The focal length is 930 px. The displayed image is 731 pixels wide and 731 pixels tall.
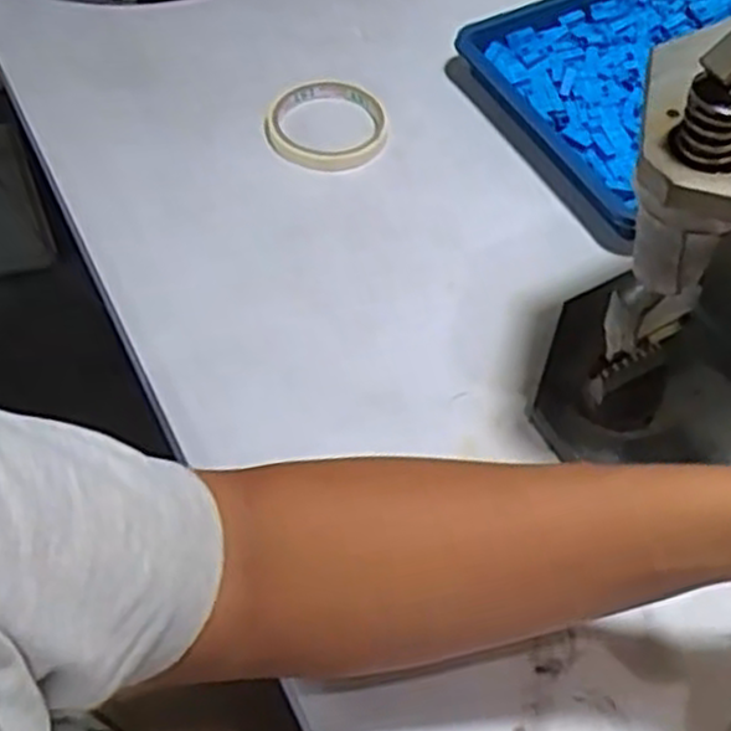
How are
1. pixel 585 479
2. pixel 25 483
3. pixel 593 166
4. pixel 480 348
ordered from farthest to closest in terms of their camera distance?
pixel 593 166 > pixel 480 348 > pixel 585 479 > pixel 25 483

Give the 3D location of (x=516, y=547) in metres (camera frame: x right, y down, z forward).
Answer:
(0.063, 0.074, 0.381)

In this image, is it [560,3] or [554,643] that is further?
[560,3]

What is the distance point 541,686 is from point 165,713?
24.1 centimetres

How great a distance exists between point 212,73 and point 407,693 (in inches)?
19.32

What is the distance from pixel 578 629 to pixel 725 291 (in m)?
0.228

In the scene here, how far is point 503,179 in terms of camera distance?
666mm

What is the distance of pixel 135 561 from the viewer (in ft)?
1.120

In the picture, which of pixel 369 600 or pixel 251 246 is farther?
pixel 251 246

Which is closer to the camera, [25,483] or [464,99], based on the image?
[25,483]

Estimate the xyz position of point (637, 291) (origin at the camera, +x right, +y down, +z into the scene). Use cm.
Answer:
(13.9, -3.8, 45.8)

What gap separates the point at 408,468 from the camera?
0.418 meters

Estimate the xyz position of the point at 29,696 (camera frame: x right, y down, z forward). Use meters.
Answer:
(-0.105, 0.105, 0.322)

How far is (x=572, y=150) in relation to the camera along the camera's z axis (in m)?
0.663

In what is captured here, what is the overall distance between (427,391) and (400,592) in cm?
20.0

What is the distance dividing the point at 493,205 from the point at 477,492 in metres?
0.310

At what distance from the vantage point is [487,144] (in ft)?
2.263

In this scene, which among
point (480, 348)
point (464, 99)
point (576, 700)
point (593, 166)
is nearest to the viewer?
point (576, 700)

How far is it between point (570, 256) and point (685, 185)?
0.818 feet

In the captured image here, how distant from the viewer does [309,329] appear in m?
0.597

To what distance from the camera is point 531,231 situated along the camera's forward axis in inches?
25.07

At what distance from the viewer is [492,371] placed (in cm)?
58.2

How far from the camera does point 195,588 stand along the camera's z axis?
1.218ft
